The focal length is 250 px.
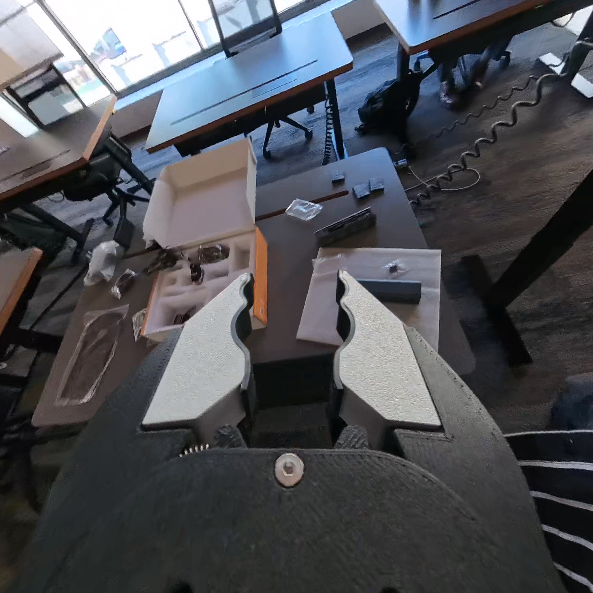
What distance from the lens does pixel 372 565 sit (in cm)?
3.9

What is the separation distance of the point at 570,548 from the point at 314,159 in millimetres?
2226

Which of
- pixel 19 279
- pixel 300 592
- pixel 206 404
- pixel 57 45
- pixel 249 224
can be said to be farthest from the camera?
pixel 57 45

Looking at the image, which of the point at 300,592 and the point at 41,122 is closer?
the point at 300,592

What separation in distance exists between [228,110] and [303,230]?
1066mm

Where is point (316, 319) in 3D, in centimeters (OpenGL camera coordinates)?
(5.1, -5.8, -63.1)

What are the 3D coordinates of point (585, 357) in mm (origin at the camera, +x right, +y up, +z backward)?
(1149, -242, -988)

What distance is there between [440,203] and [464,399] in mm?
1742

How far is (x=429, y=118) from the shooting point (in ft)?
6.02

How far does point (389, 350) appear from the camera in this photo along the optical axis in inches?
3.24

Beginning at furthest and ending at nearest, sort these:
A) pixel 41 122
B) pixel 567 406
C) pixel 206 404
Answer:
pixel 41 122 → pixel 567 406 → pixel 206 404

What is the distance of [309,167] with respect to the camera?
77.97 inches

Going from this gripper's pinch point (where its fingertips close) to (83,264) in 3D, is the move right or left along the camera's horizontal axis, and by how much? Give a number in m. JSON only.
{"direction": "left", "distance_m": 2.001}

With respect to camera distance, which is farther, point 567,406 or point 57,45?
point 57,45

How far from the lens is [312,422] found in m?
1.18

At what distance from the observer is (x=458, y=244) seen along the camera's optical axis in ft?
4.41

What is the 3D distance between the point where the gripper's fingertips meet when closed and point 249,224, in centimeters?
62.7

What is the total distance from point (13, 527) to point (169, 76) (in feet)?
13.68

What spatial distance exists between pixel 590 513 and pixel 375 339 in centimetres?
40.6

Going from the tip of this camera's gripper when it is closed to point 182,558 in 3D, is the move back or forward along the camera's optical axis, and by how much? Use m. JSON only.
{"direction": "back", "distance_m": 0.113}

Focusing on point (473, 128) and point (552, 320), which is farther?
point (473, 128)

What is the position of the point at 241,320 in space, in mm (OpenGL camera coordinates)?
(-22, -10, -101)

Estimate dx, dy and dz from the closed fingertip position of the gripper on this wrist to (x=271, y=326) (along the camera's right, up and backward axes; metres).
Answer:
(-0.066, -0.095, -0.509)

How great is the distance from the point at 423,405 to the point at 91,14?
4.26m

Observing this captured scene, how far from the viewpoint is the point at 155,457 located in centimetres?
5.6

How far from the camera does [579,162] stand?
1.35 meters

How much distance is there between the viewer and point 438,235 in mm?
1403
